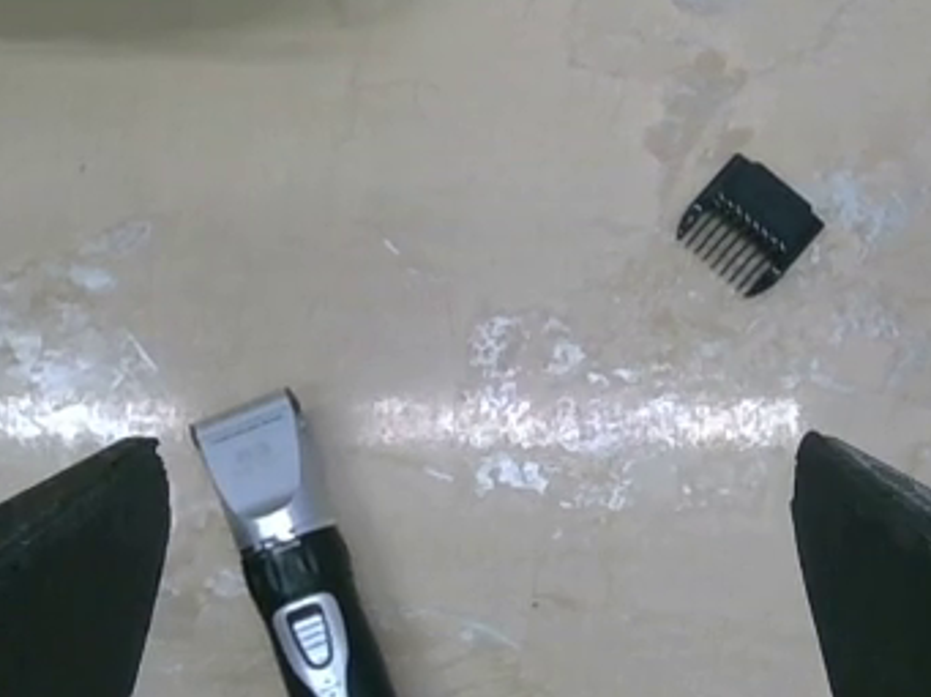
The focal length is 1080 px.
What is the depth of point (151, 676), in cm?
42.9
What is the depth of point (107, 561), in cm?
12.4
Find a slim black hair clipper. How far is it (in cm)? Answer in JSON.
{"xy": [258, 449], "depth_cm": 41.8}
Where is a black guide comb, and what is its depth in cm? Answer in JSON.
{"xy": [749, 225], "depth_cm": 46.3}
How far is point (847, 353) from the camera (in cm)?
45.9
